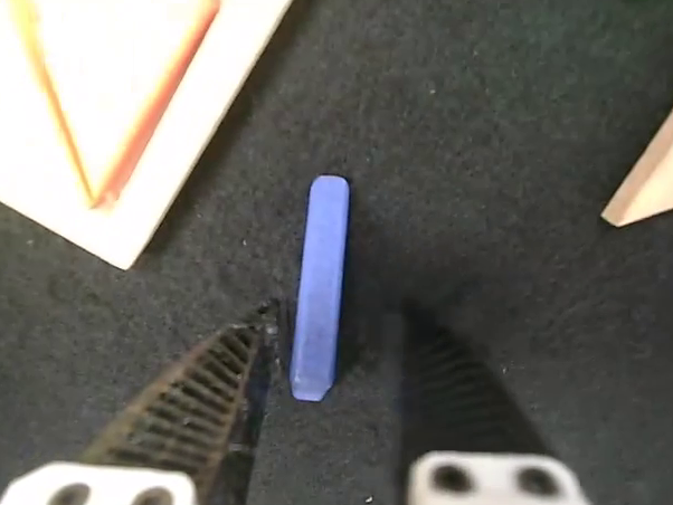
(1) Camera distance of point column 338, row 148?
(A) 11.7 cm
(B) 7.2 cm
Solution: A
(2) Would you say point column 216, row 5 is behind point column 604, row 323, depth-wise, from the camera's view?
(A) Yes
(B) No
Solution: B
(3) Point column 330, row 330 from point column 245, row 243, distance?
(A) 3.1 cm
(B) 1.4 cm
(C) 6.6 cm
Solution: A
(4) I'm checking: point column 330, row 330 further than 23 cm from the camera?
(A) No
(B) Yes
Solution: A
(5) Give me the range from the camera to point column 245, row 324.
(A) 18.8 cm
(B) 7.3 cm
(C) 11.7 cm
(D) 4.6 cm
Solution: C
(6) Please report the distance between the lens and point column 142, row 276.
(A) 13.0 cm
(B) 22.7 cm
Solution: A
